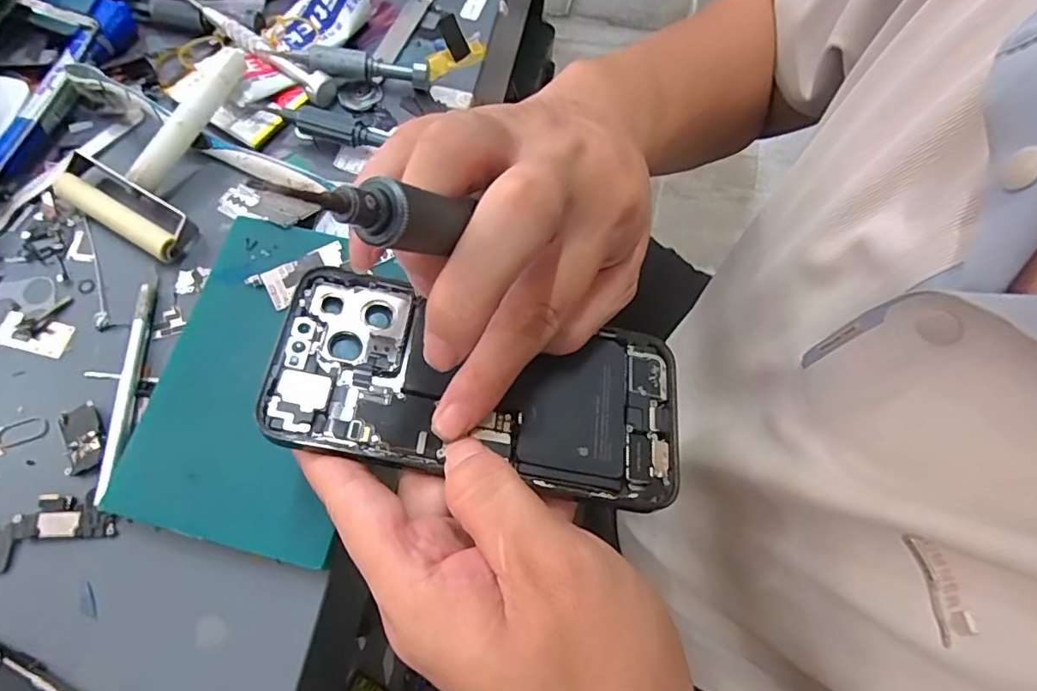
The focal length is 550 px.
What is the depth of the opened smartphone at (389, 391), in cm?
21.8
